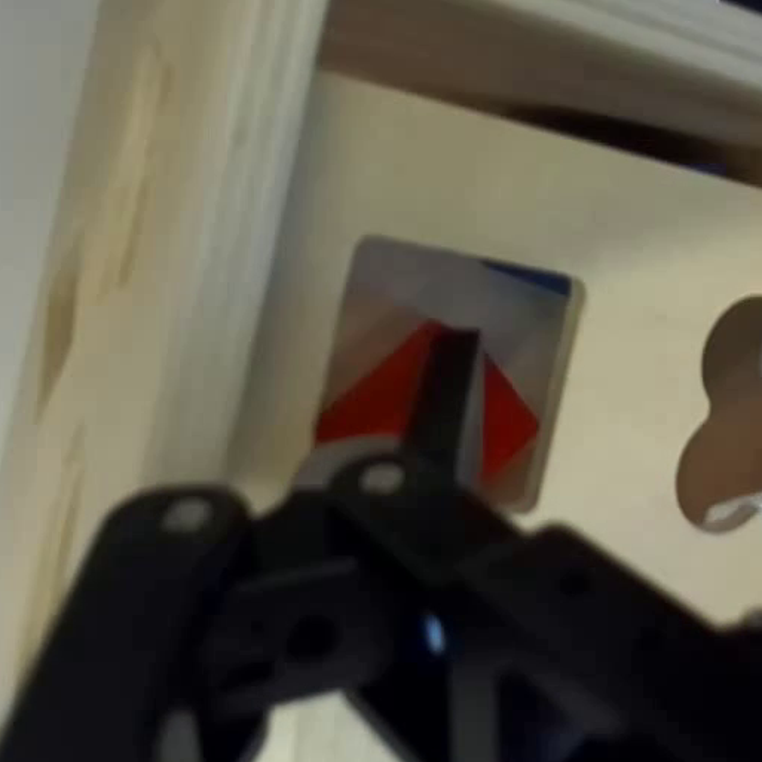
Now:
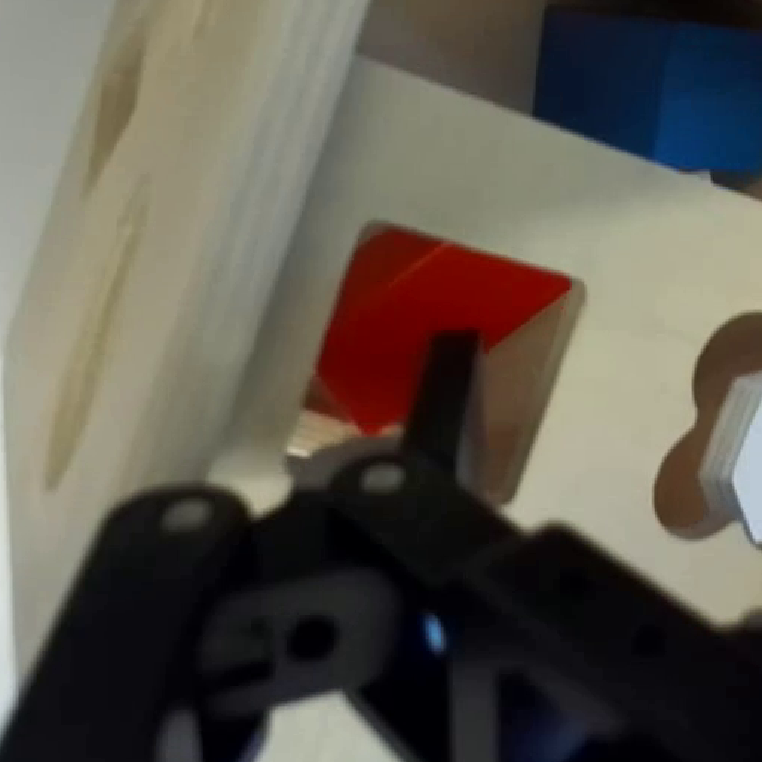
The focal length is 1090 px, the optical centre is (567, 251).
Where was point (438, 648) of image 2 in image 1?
on the gripper
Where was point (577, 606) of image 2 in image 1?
on the gripper
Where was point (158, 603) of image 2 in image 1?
on the gripper
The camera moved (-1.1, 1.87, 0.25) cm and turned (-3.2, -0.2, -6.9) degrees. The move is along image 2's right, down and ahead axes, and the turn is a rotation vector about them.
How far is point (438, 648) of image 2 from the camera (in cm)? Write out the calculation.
In image 1: it moves with the camera, so can't triangulate
Depth ~ 9.9 cm
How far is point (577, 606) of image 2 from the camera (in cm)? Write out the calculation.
In image 1: it moves with the camera, so can't triangulate
Depth ~ 8.8 cm
